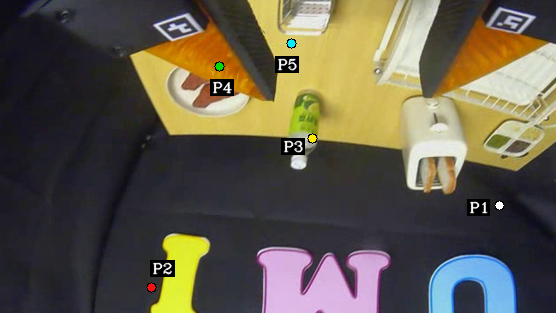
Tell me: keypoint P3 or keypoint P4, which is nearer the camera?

The nearer one is keypoint P4.

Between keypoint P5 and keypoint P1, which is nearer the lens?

keypoint P5

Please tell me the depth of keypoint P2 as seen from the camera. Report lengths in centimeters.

Depth: 73.1 cm.

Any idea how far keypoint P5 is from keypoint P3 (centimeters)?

Looks like 22.5 cm.

